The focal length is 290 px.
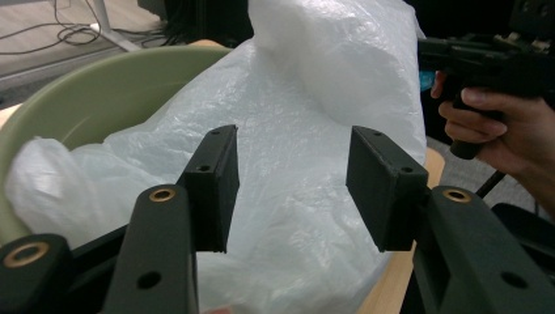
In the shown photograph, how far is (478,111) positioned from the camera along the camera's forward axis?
25.0cm

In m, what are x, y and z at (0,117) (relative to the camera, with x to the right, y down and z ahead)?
(-0.402, -0.058, 0.411)

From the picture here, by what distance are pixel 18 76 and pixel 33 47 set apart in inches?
11.89

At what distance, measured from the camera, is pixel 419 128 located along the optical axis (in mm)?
167

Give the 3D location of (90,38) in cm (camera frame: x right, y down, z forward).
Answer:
(-117.3, -74.5, 177.1)

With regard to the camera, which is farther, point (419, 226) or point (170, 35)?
point (170, 35)

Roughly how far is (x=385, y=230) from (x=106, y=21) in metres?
2.208

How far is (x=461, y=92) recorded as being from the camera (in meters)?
0.233

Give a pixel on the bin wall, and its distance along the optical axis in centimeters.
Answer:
[98, 84], 20.4 centimeters

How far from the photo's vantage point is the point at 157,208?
0.069 metres

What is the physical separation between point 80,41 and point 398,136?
2139 mm

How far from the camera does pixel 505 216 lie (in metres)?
0.414

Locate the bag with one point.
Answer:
(314, 79)

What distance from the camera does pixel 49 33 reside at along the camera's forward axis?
1732mm

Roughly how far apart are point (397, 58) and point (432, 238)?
13.7cm

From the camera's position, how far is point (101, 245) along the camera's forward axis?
69 mm

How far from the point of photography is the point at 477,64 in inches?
8.31

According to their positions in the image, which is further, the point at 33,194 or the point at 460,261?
the point at 33,194

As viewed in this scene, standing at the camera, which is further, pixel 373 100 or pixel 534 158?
pixel 534 158
